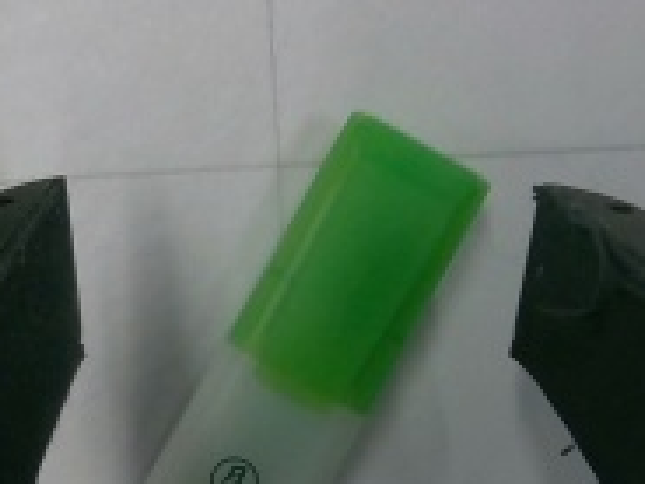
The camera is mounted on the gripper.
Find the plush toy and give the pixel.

I can't spot any plush toy.

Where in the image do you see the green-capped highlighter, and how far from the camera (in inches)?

(278, 429), 4 in

